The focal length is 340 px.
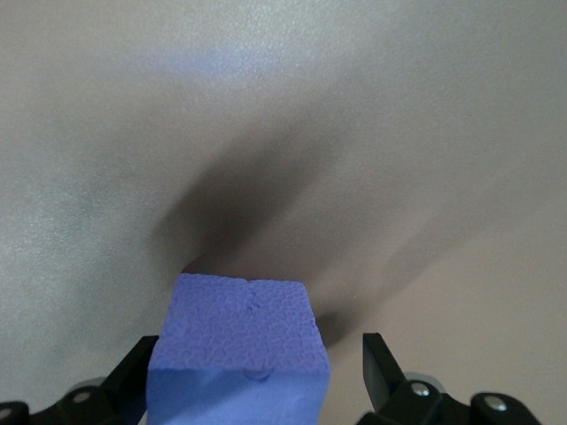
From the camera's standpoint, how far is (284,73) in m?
0.13

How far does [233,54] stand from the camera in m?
0.12

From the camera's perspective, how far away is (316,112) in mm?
135

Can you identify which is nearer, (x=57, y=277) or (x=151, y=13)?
(x=151, y=13)

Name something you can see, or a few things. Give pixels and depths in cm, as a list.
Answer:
- purple block (244,350): 11.5 cm

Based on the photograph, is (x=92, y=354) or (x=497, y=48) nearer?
(x=497, y=48)

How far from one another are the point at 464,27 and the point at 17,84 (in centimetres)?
16.5

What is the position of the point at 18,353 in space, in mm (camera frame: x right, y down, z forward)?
(-126, 66, 159)

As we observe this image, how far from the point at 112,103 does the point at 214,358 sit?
0.10 m

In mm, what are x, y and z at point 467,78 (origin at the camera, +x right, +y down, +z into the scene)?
(74, -55, 138)

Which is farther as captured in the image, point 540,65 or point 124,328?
point 124,328

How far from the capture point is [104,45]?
4.64 inches

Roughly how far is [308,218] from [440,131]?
6.7 cm

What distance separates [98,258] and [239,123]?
84 millimetres

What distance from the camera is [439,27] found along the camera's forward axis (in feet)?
0.42

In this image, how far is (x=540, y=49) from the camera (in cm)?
13.7

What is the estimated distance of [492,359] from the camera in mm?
202

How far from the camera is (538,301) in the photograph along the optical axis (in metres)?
0.19
